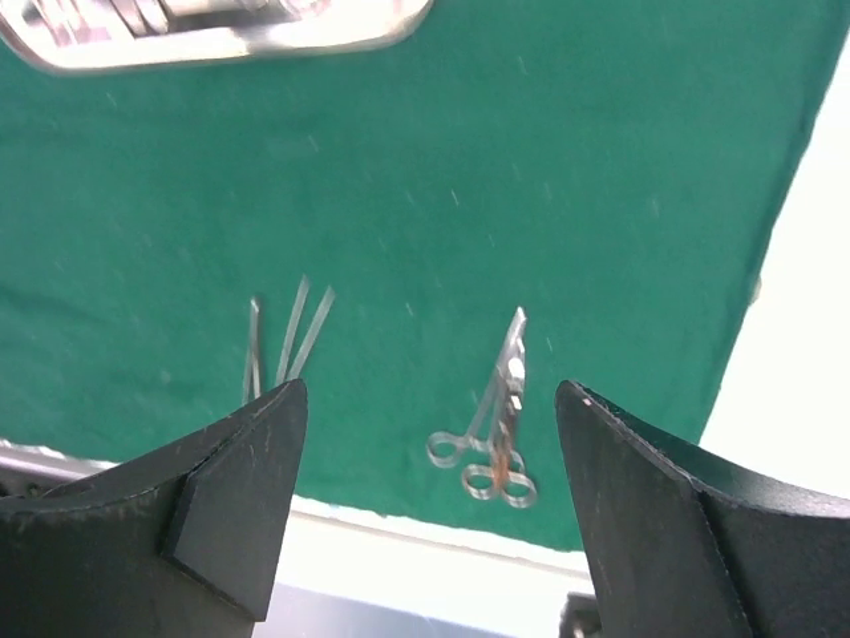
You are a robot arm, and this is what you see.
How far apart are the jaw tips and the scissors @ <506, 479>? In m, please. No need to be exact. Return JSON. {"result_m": 0.25}
